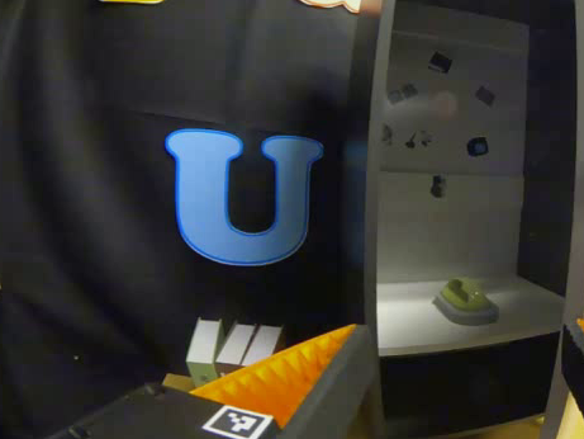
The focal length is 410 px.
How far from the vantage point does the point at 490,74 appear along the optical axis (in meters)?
0.692

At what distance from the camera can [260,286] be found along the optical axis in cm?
89.6

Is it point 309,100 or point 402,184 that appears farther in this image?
point 309,100

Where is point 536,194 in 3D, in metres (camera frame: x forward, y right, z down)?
(0.681, 0.468, -0.042)

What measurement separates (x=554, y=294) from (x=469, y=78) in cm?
51.6

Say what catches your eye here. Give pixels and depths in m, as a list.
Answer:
- tall dark cabinet [469,182]: 0.738 m

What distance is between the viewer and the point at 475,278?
0.772 metres

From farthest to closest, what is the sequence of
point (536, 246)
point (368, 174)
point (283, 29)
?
point (283, 29) > point (536, 246) > point (368, 174)

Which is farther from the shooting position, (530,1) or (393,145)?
(393,145)

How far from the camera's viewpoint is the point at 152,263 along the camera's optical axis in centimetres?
85.8

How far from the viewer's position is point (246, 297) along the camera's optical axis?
0.895 meters

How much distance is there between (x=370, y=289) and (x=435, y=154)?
40.4 cm

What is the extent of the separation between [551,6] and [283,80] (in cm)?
57.2

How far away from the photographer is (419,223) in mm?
756

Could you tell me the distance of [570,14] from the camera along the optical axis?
1.631 feet

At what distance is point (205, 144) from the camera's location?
83.7 cm

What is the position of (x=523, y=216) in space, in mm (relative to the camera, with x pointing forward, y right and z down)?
(733, 468, 6)

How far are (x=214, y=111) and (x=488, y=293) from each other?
2.220 ft
